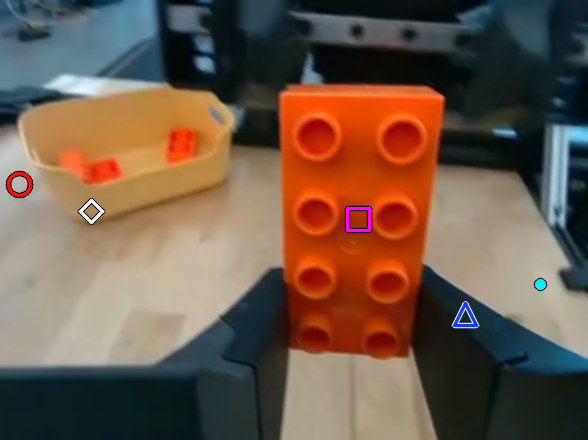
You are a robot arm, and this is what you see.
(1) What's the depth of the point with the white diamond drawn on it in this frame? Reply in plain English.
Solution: 40.6 cm.
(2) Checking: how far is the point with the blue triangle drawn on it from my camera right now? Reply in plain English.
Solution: I'd estimate 7.4 cm.
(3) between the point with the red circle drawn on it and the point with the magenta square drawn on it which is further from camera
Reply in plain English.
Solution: The point with the red circle drawn on it.
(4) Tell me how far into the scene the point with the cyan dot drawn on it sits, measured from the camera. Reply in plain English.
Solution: 37.9 cm, roughly.
